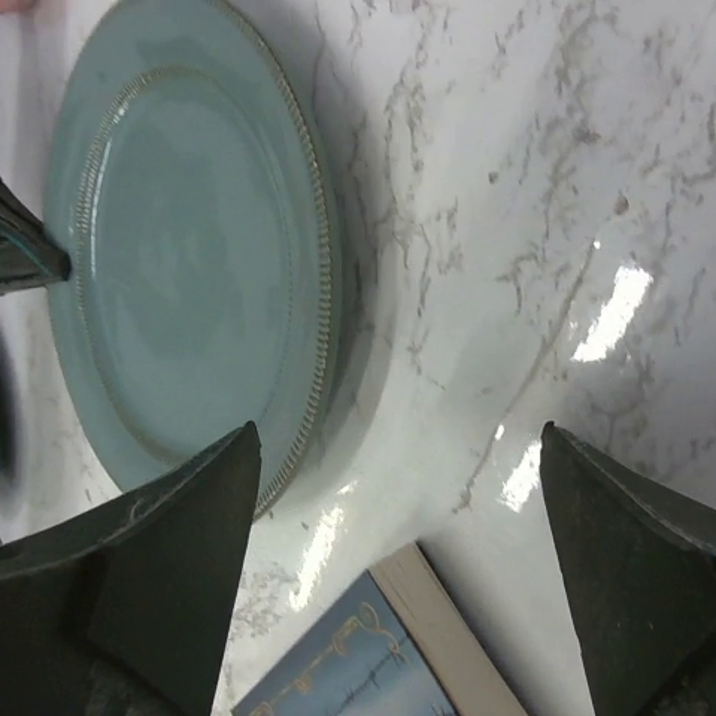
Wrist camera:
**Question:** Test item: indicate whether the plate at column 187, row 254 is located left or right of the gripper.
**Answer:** left

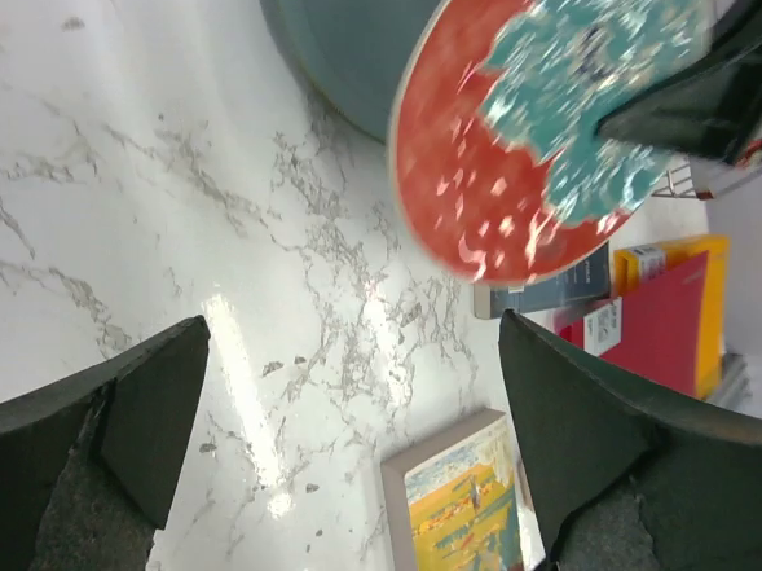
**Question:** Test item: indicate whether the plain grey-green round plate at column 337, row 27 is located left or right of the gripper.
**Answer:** left

